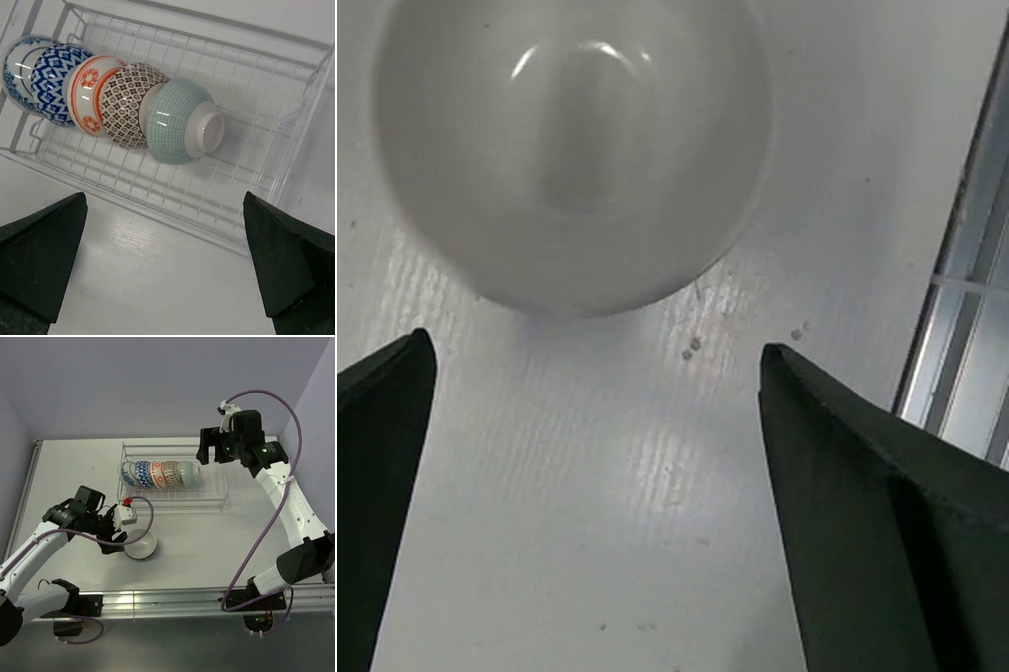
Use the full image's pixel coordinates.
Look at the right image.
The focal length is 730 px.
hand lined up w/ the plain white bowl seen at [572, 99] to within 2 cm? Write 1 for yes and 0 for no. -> 0
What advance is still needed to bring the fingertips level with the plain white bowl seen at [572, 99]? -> 13.2 cm
